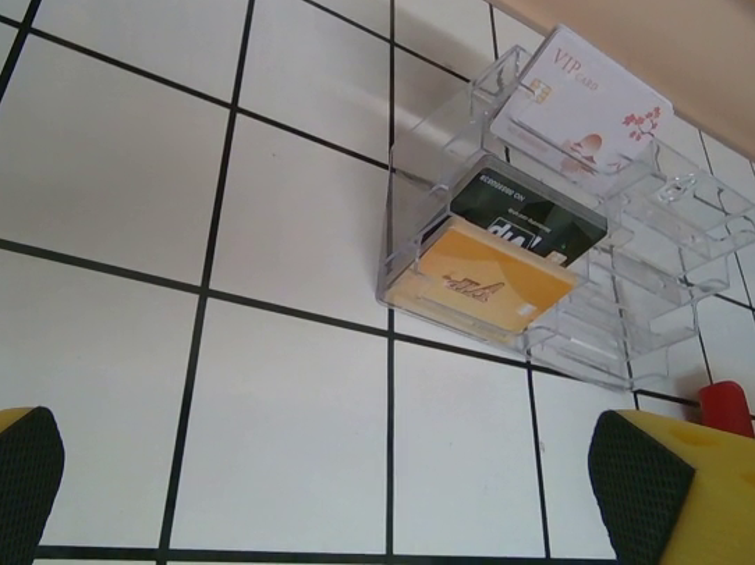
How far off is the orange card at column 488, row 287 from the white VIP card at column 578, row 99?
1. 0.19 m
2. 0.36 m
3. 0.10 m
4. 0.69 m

3.

